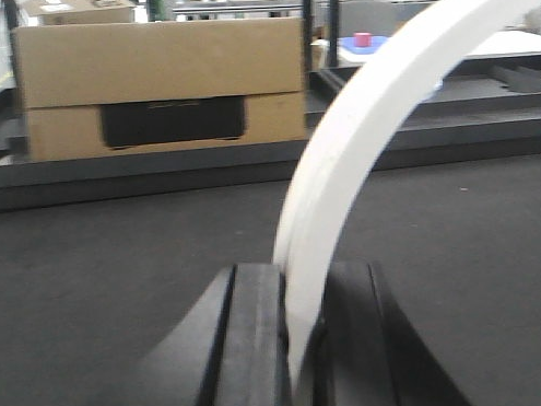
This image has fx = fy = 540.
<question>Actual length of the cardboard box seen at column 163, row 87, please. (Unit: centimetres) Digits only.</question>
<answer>43.5</answer>
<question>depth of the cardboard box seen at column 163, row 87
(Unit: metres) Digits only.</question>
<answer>0.852</answer>
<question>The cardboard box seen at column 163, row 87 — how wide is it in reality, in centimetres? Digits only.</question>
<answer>20.5</answer>
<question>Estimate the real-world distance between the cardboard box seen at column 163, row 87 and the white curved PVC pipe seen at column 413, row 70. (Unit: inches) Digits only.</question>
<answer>31.3</answer>
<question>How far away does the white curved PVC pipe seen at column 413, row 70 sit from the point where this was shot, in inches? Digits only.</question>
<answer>3.6</answer>
